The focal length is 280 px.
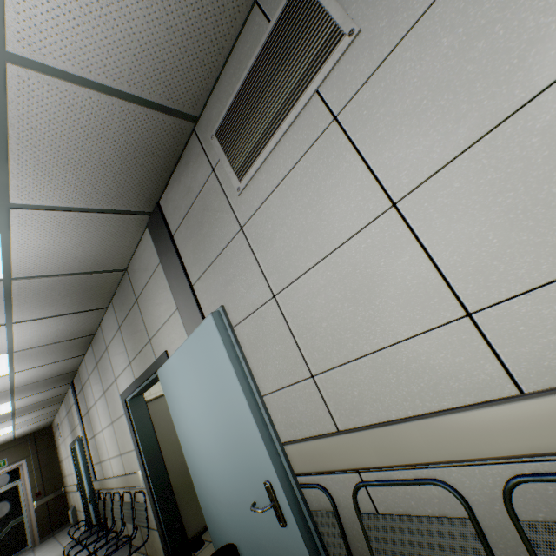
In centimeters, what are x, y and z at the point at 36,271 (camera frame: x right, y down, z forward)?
(-221, -6, 254)

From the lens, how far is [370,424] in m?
1.26

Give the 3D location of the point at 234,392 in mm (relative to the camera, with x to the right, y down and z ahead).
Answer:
(-258, 673, 1637)

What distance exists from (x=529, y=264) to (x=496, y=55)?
650 mm

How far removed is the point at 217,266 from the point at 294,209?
78 cm

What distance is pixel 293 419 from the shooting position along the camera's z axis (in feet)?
5.34

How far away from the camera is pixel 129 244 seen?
2797 mm

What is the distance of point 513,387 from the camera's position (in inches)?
35.9

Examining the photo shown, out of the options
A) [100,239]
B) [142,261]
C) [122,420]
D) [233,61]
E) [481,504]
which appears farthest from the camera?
[122,420]

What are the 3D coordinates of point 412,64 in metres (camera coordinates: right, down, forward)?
(0.49, -0.77, 1.01)

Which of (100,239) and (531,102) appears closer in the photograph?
(531,102)

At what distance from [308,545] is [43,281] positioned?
3067mm

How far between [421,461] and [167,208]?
2.40 meters

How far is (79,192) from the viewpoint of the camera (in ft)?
6.59

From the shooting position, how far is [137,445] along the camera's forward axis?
359cm

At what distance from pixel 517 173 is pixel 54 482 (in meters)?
14.1

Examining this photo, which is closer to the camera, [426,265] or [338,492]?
[426,265]

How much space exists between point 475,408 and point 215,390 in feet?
4.62

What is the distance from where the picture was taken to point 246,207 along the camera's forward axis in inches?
67.1

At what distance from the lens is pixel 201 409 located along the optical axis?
6.64 feet

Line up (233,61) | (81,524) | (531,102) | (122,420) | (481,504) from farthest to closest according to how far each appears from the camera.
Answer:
(81,524) > (122,420) > (233,61) > (481,504) > (531,102)

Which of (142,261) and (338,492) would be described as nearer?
(338,492)

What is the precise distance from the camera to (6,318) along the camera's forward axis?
3.02 meters
